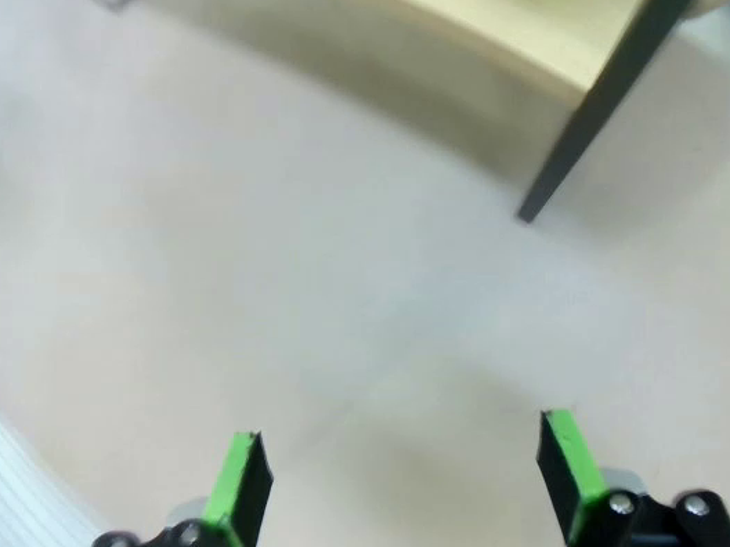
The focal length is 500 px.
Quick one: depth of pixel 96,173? 35.8 cm
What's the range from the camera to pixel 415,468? 29.8 cm
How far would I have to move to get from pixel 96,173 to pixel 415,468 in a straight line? 32.7 cm
